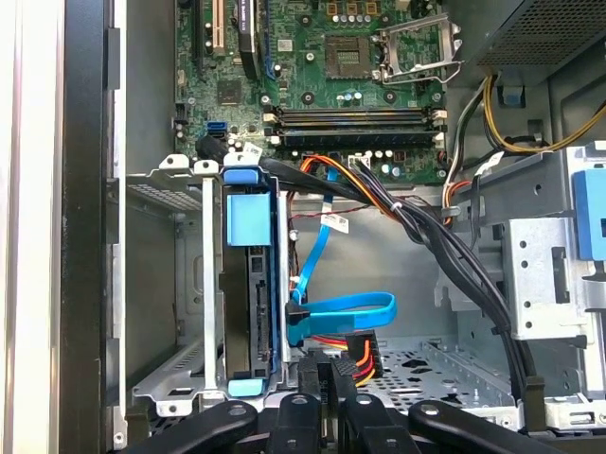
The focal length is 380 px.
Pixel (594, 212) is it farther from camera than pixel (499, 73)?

no

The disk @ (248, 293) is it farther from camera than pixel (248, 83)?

no

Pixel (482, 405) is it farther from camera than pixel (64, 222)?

yes

